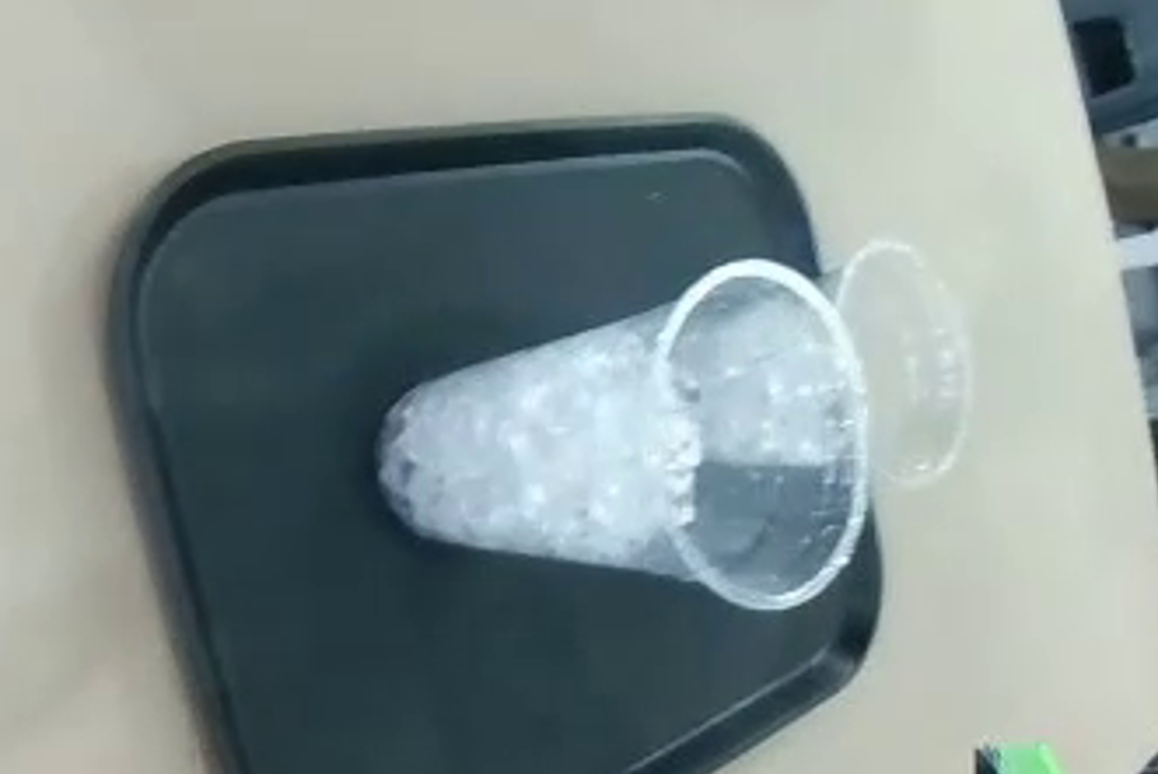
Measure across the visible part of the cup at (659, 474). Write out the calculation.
Real size: about 13.3 cm
Opposite edges: (474, 549), (865, 393)
Size in the image = sqrt((865 - 474)^2 + (549 - 393)^2) = 421 px
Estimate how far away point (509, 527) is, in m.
0.379
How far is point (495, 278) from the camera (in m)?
0.467
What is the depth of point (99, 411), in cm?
36.0
